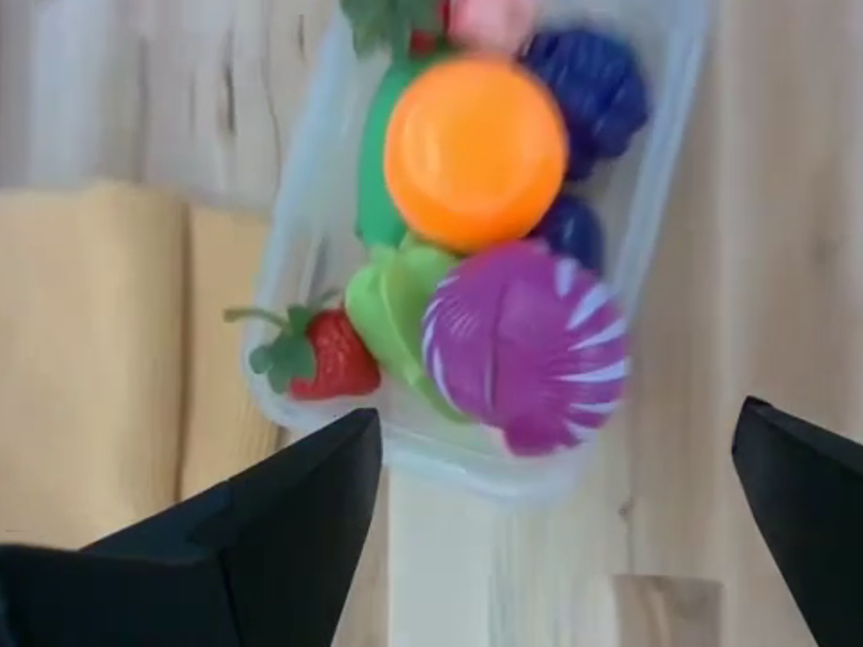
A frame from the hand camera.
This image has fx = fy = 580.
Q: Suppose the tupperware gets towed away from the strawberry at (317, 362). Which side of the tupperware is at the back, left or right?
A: left
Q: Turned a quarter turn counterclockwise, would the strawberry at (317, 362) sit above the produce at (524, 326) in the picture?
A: no
